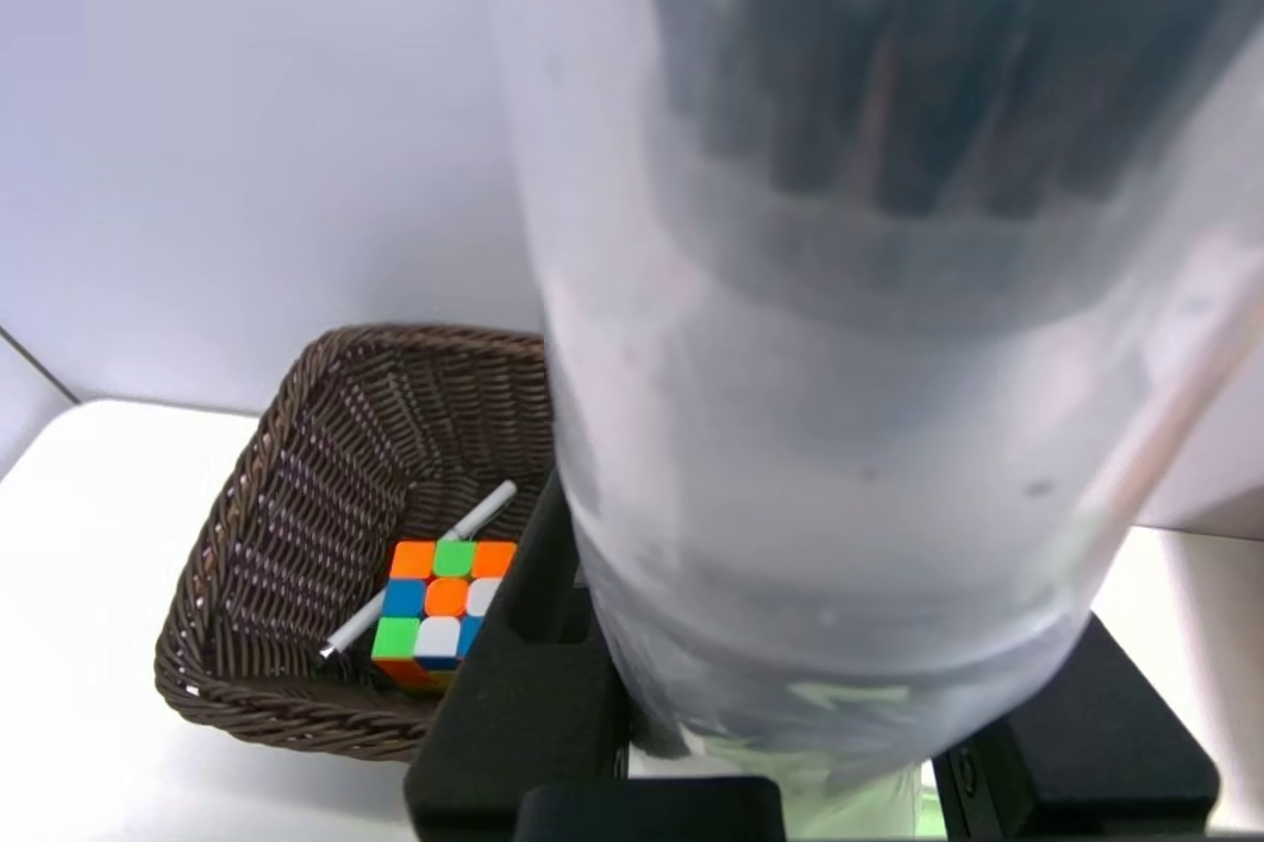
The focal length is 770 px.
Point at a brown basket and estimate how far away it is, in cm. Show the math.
Pixel: (232, 570)
Edges: (259, 744), (461, 326)
Size in pixels = √((461 − 259)² + (744 − 326)²) = 464 px
Physical size ≈ 20.1 cm
Distance from the camera = focal length × physical size / size in pixels = 770 × 20.1 / 464 = 33.4 cm
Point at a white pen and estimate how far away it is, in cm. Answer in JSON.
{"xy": [477, 517], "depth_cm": 42.4}
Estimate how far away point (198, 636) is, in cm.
30.5
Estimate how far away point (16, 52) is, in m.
0.314
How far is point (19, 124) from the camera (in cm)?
34.2
